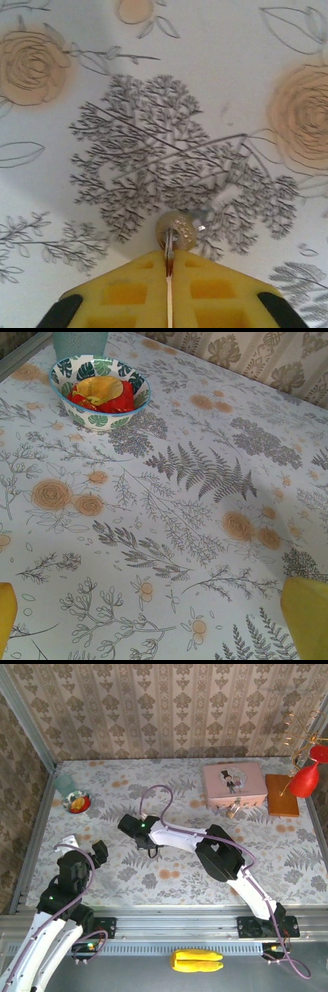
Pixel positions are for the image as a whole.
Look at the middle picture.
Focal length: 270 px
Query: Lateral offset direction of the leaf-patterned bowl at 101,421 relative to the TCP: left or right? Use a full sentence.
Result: The side of the gripper that the leaf-patterned bowl at 101,421 is on is the left.
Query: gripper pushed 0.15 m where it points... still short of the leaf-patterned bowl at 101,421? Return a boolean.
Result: True
